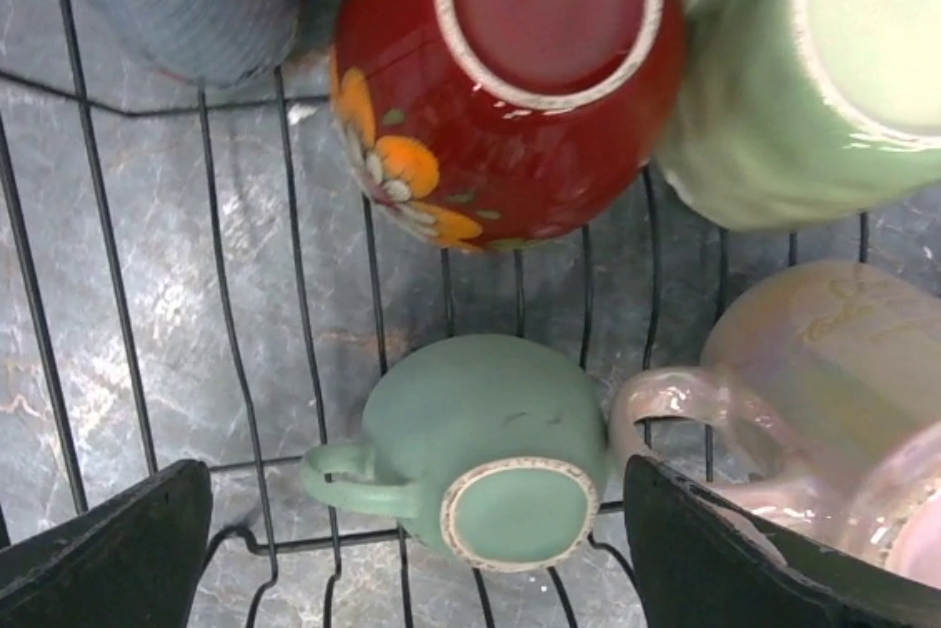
If this image loads line by line from the top down, which of the red flowered cup @ 507,84 or the pearly pink mug appears on screen first?
Options: the pearly pink mug | the red flowered cup
=> the red flowered cup
If a vertical line swept across the image from left to right, which would it hit last: the pearly pink mug or the red flowered cup @ 507,84?
Options: the pearly pink mug | the red flowered cup
=> the pearly pink mug
If the photo were rotated 180 degrees, which side of the pearly pink mug would the small green cup @ 477,460 be on, left or right?
Options: right | left
=> right
Viewing this photo on a small screen that starts at the top and scrolls down, which of the pearly pink mug or the red flowered cup @ 507,84 comes into view first?
Options: the pearly pink mug | the red flowered cup
=> the red flowered cup
